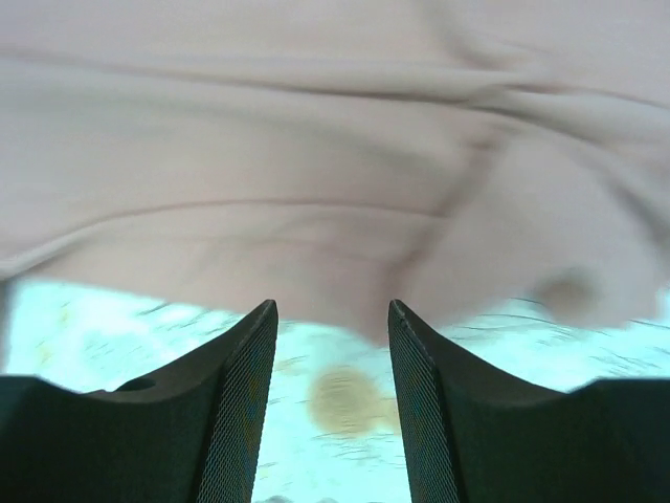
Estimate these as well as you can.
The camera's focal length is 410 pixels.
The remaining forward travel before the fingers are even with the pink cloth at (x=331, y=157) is 4.1 in.
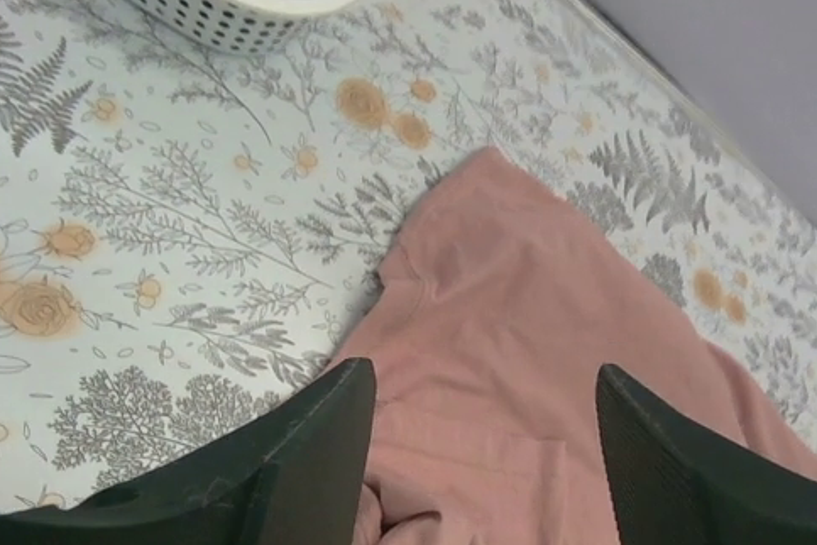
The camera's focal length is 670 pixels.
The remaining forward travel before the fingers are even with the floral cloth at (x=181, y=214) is 7.7 in.
